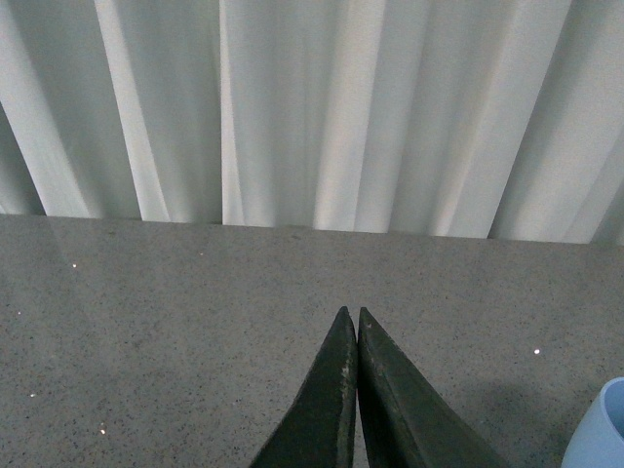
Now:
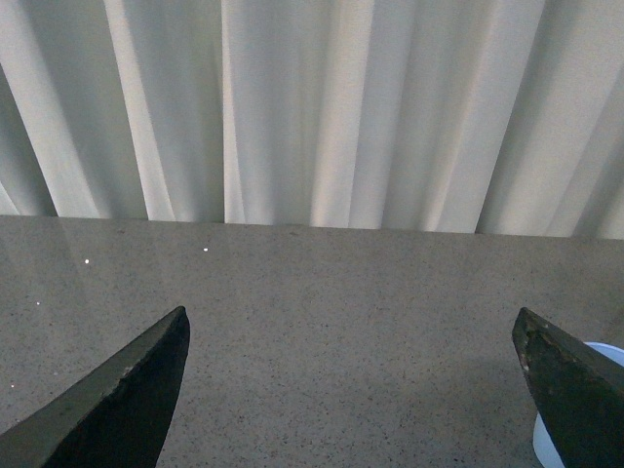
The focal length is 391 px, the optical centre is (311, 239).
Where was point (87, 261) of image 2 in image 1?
[74, 266]
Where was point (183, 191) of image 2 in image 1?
[179, 191]
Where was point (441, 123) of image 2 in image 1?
[455, 121]
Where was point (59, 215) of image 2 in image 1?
[48, 215]
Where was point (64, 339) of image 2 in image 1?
[45, 355]
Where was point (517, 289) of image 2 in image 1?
[534, 301]
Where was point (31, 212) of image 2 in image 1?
[17, 210]
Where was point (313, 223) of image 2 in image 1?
[316, 226]
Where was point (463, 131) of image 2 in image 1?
[479, 130]
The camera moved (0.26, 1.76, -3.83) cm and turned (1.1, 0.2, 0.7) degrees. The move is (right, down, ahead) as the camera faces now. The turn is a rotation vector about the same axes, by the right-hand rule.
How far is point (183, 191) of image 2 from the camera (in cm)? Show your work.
Same point in image 1: (179, 191)
Lens distortion: small
Corrected for the turn = (179, 191) rotated by (-1.1, -0.2, -0.7) degrees = (177, 200)
Shift in y = 200 − 191 = 9 px, too small to triangulate
Depth ≈ 65.4 cm
